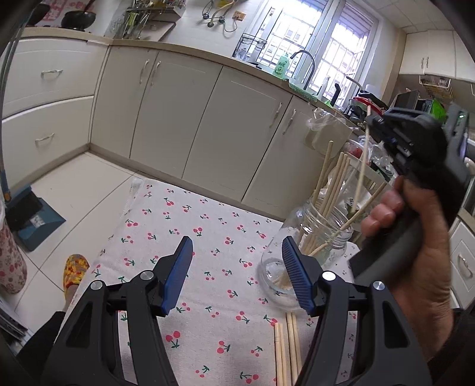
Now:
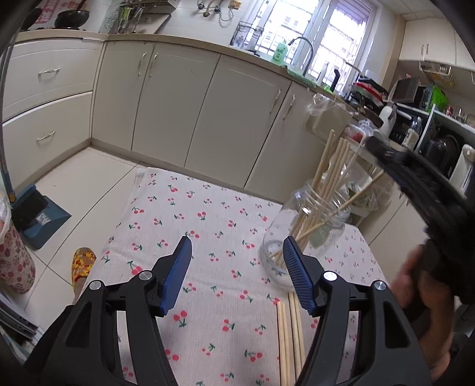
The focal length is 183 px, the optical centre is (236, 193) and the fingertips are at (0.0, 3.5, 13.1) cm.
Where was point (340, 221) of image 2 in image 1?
[341, 242]
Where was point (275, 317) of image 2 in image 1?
[272, 339]
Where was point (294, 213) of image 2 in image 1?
[294, 230]
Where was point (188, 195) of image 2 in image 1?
[185, 209]
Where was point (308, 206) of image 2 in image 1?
[309, 225]
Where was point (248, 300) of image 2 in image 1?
[245, 321]
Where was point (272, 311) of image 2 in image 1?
[269, 332]
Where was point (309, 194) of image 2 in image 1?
[310, 212]
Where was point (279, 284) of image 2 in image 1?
[277, 304]
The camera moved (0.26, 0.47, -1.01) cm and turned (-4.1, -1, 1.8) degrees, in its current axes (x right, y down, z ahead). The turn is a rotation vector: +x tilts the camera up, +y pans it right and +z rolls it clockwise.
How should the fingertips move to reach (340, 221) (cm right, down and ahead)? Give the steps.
Match in image 1: (341, 242)
Lens distortion: too large to triangulate
Depth by eye: about 18.2 cm
Right of the camera: about 11.8 cm
Down from the camera: about 3.2 cm
From the fingertips = (right, down, depth) - fingertips = (11.8, 3.2, 18.2) - (0.0, 3.5, 13.1) = (11.8, -0.3, 5.1) cm
Between the fingers? no
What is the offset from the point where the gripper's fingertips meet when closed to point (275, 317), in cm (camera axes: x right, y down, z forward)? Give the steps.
Match in image 1: (272, 339)
Lens distortion: too large to triangulate
Depth by eye: about 16.8 cm
Right of the camera: about 4.4 cm
Down from the camera: about 14.0 cm
From the fingertips = (right, down, depth) - fingertips = (4.4, 14.0, 16.8) - (0.0, 3.5, 13.1) = (4.4, 10.5, 3.7) cm
Between the fingers? no
